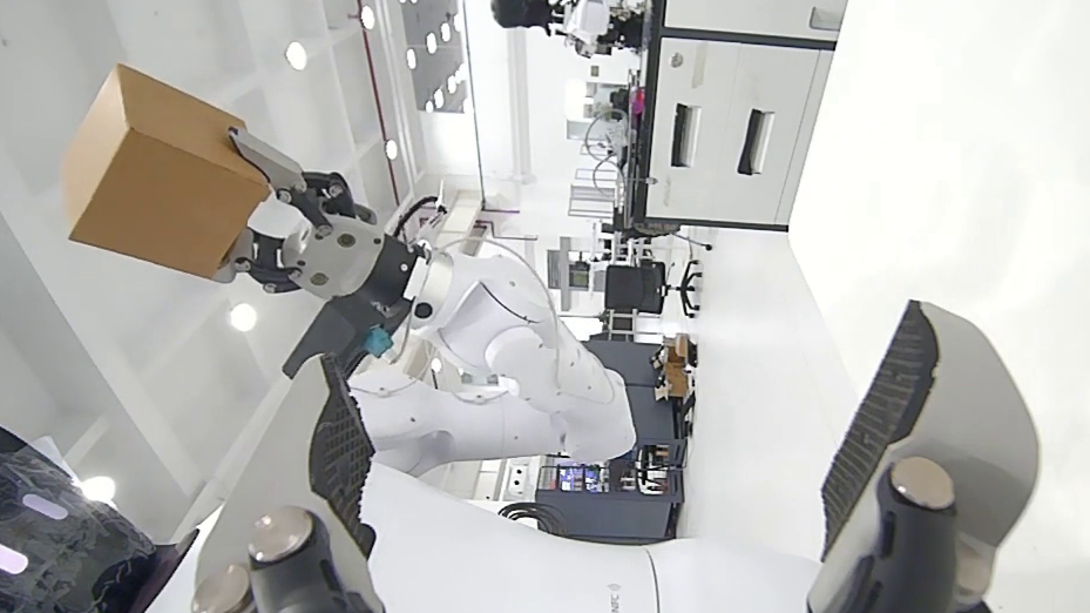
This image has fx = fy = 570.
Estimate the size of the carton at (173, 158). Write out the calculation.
Physical size ≈ 10.9 cm
Opposite edges: (129, 255), (201, 101)
Size in pixels = √((201 − 129)² + (255 − 101)²) = 170 px
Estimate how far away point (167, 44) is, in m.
4.080
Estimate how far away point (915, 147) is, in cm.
49.3
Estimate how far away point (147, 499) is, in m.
4.161
